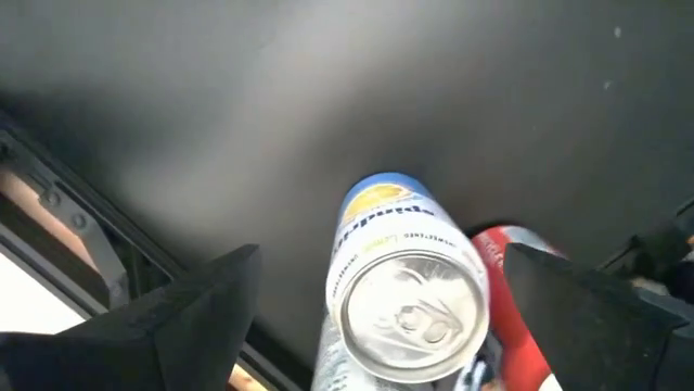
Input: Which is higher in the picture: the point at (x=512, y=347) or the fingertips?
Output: the fingertips
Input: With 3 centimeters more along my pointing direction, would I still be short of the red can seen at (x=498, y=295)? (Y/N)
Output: Y
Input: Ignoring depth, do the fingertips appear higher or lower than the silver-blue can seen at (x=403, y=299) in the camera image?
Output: higher
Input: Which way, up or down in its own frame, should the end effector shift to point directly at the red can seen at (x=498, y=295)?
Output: down
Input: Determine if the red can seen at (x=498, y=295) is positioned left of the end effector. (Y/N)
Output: N
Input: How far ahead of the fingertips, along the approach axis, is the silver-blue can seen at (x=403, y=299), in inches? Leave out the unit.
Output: 0.3
